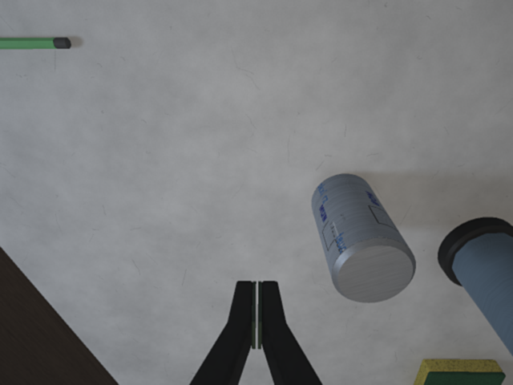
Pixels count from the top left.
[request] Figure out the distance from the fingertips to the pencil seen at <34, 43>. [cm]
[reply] 29.9 centimetres
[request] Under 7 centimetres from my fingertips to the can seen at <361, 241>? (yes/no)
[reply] No
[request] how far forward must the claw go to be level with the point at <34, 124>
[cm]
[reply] 22.7 centimetres
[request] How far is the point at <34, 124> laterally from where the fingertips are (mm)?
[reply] Left 218 millimetres
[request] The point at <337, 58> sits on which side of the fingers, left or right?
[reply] Right
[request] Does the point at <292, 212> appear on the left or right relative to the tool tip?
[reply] Right
